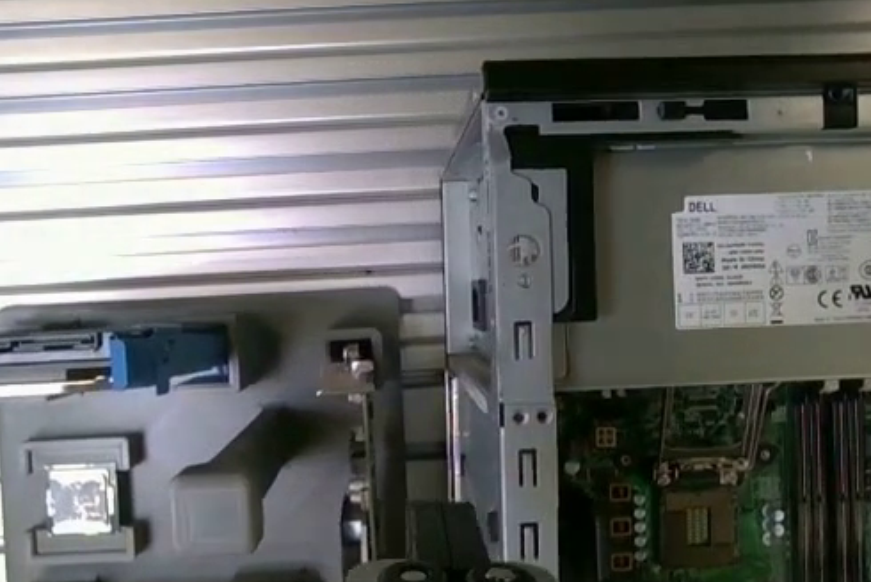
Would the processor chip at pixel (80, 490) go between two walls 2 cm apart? no
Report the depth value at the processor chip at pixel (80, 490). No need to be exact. 36 cm
